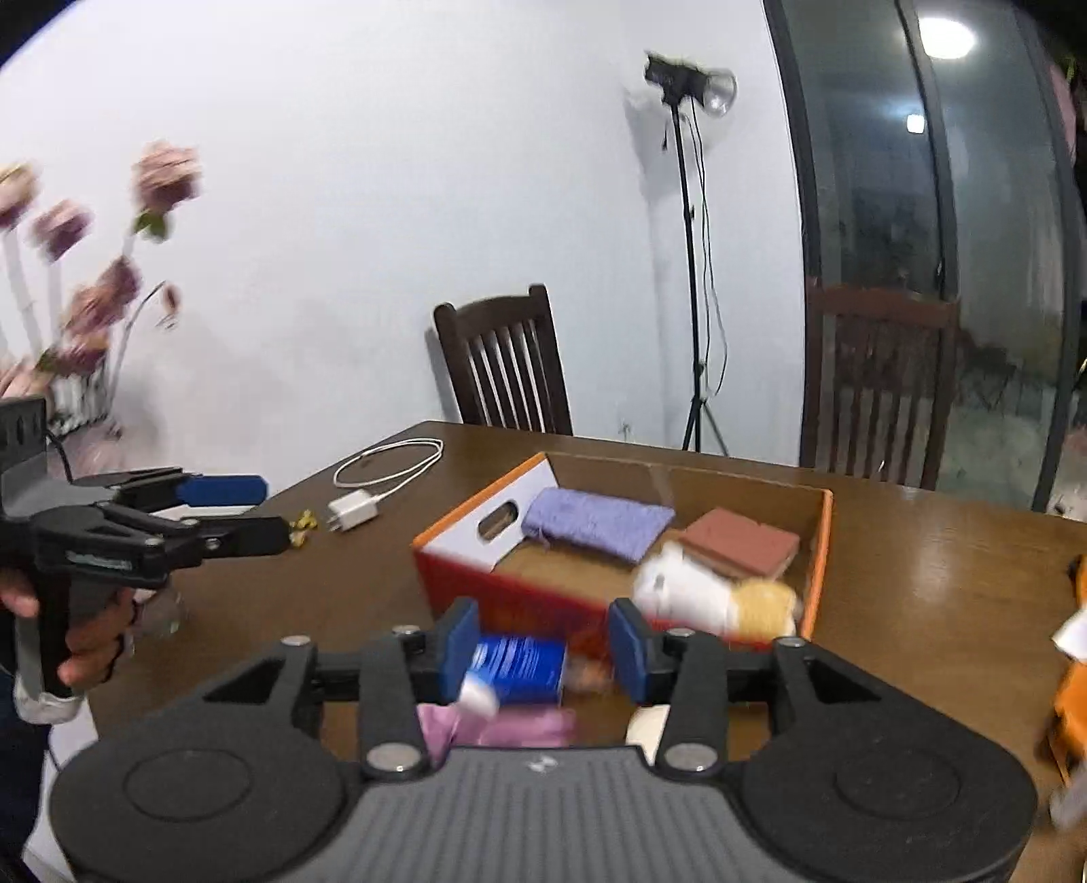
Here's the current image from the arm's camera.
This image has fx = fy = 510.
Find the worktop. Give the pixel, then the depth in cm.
(952, 578), 37.0 cm
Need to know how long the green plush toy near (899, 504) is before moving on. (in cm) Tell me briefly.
I can't see the green plush toy here.
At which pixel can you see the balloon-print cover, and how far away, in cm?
There isn't a balloon-print cover in this view.
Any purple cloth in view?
Yep
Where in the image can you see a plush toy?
(706, 598)
